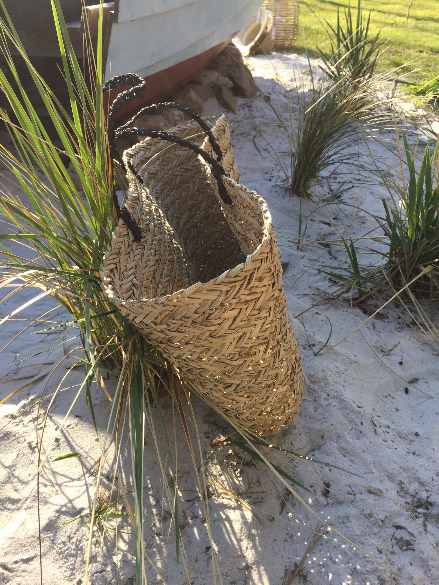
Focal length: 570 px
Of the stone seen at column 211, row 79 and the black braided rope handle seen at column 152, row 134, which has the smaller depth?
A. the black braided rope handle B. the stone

A

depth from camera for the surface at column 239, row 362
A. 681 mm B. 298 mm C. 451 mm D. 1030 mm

A

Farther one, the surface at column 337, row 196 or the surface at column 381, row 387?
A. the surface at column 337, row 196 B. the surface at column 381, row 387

A

